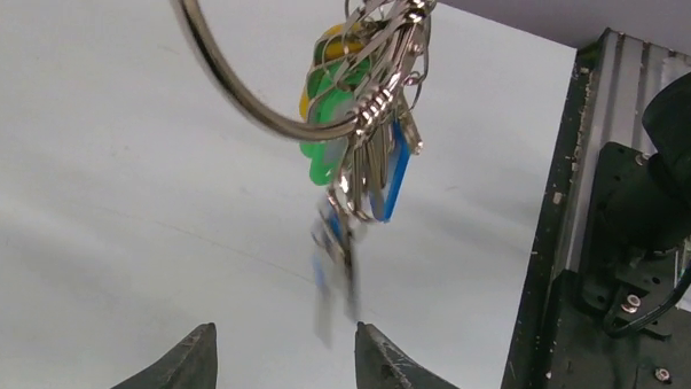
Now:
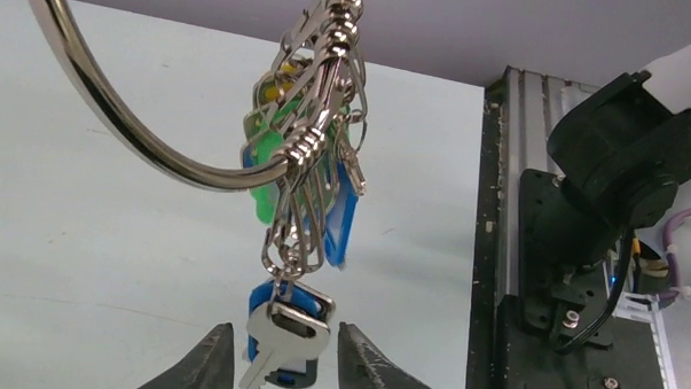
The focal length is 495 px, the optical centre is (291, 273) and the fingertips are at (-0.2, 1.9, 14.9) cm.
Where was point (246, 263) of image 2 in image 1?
[302, 201]
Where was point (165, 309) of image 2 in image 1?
[219, 235]
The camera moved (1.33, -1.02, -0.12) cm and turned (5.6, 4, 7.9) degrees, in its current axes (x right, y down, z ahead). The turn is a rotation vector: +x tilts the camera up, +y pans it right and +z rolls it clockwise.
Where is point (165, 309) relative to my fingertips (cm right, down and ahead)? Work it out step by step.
Match in image 1: (219, 235)
Lens distortion: small
With the camera's turn undone = (219, 235) rotated by (-5.6, -4, -7.9) degrees = (182, 296)
Disparity in x = 182 − 165 = 17 px
Pixels from centre = 182 − 291 = -109 px
Depth = (focal length × move right − pixels from centre × move ahead) ÷ disparity = (495 × 1.33 − (-109) × (-0.12)) ÷ 17 = (658.35 − 13.08) ÷ 17 = 645.27 ÷ 17 = 38.0 cm
Right of the camera = (x − centre x) × depth ÷ focal length = (165 − 291) × 38.0 ÷ 495 = -9.7 cm
Down from the camera = (y − centre y) × depth ÷ focal length = (309 − 273) × 38.0 ÷ 495 = 2.8 cm
Offset = (right, down, depth) − fingertips = (-9.7, 2.8, 38.0) − (-0.2, 1.9, 14.9) = (-9.5, 0.9, 23.1) cm
Is that point where the fingertips would close? no
